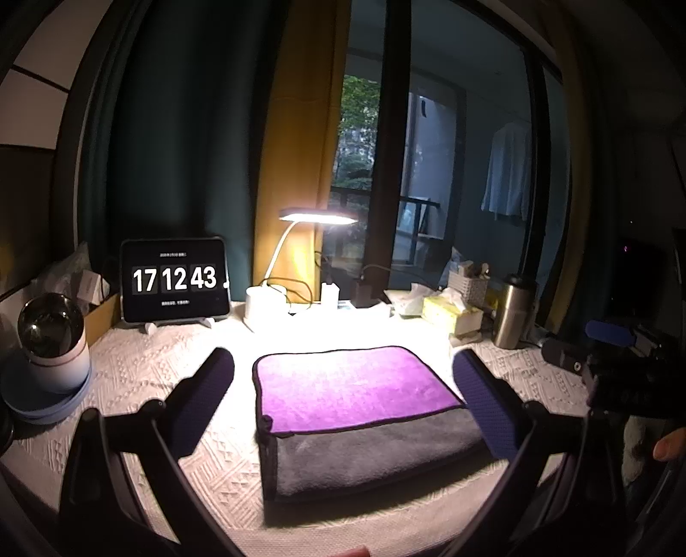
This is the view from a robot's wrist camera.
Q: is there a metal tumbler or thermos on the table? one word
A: Yes
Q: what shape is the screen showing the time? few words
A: rectangle with rounded corners
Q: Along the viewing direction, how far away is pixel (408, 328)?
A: About 0.604 meters.
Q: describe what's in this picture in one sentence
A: A two-jaw gripper faces a table by a window, with a folded purple and grey cloth on a white tablecloth, and a lit lamp, a clock display, a tissue box, a metal tumbler and some bowls around it.
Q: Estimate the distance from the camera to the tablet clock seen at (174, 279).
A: About 0.474 meters.
